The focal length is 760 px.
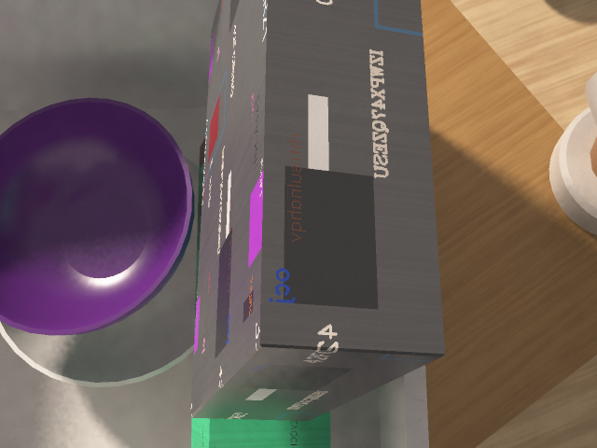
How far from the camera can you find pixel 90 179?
529mm

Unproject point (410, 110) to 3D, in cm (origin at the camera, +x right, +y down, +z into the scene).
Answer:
(4.0, -4.0, 27.0)

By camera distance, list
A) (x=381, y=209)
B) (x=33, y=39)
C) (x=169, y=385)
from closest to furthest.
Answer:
(x=381, y=209) → (x=33, y=39) → (x=169, y=385)

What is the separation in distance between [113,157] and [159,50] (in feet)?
0.258

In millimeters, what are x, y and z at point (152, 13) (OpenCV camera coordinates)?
(-90, -129, 470)

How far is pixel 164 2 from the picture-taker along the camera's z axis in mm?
458

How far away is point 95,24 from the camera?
48.3cm

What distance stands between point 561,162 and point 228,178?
0.305 metres

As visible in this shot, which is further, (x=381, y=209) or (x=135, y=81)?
(x=135, y=81)

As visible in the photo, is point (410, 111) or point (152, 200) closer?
point (410, 111)

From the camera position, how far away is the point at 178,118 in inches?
23.38

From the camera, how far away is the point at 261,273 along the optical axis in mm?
233

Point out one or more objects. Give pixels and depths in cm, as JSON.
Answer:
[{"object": "box", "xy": [314, 209], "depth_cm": 24.6}, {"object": "bowl", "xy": [75, 217], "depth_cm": 52.4}]

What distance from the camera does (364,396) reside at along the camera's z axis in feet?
1.718

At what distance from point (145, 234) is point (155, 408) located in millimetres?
122

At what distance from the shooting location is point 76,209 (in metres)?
0.526

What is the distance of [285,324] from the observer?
0.229 metres

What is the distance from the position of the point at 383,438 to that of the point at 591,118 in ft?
0.893
